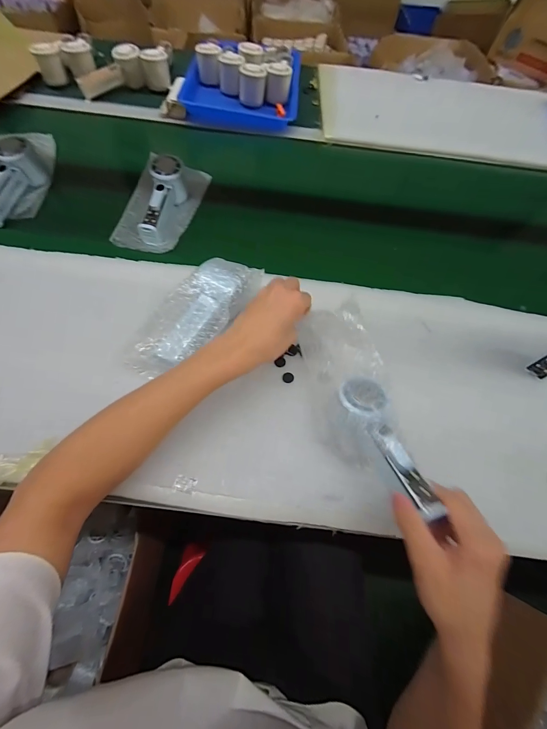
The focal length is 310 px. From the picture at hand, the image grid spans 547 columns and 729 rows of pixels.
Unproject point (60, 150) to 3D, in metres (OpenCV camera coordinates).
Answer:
(-0.576, -0.579, 0.850)

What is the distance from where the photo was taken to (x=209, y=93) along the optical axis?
717mm

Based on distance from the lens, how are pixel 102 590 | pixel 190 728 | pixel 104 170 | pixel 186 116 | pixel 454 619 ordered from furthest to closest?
pixel 104 170
pixel 102 590
pixel 186 116
pixel 190 728
pixel 454 619

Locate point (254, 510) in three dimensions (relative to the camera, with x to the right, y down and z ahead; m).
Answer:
(-0.021, 0.160, 0.346)

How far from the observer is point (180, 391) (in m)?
0.31

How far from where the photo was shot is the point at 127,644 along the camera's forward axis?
53.9 centimetres

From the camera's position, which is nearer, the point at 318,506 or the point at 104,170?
the point at 318,506

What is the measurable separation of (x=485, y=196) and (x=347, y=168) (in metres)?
0.28

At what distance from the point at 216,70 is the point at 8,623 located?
955mm

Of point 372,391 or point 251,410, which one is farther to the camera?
point 251,410

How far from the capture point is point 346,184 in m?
0.69

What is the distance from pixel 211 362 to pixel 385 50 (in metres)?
2.19

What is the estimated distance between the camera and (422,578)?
0.26m

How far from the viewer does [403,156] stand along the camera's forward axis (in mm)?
615

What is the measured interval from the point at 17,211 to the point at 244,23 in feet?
6.56

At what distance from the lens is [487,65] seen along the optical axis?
59.47 inches

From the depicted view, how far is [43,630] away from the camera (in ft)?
0.72

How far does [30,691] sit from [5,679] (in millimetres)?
31

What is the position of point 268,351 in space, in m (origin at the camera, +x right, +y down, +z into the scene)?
(-0.005, -0.014, 0.341)

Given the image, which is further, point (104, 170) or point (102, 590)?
point (104, 170)

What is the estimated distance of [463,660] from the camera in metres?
0.25

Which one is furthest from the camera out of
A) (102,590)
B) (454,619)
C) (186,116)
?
(102,590)

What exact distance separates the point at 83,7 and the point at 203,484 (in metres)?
2.80
